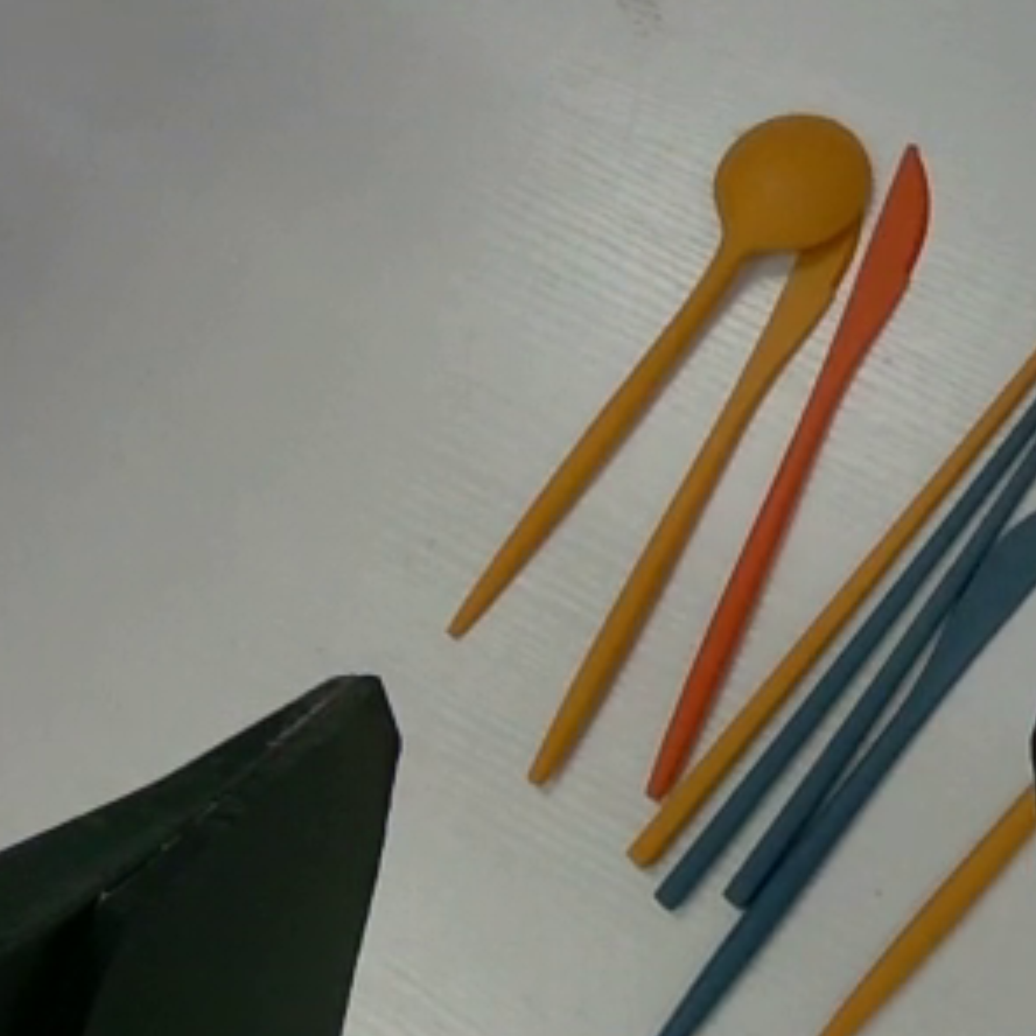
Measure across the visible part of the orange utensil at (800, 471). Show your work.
Physical size ≈ 17.6 cm
Edge pixels: (671, 784), (923, 177)
Apparent size = √((923 − 671)² + (784 − 177)²) = 657 px
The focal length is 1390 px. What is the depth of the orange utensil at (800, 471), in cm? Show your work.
Distance from the camera = focal length × physical size ÷ apparent size = 1390 × 17.6 ÷ 657 = 37.2 cm
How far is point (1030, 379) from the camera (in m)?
0.357
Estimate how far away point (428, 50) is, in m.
0.414
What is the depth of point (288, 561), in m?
0.394
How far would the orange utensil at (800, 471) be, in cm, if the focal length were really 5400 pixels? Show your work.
Distance from the camera = focal length × physical size ÷ apparent size = 5400 × 17.6 ÷ 657 = 144.7 cm
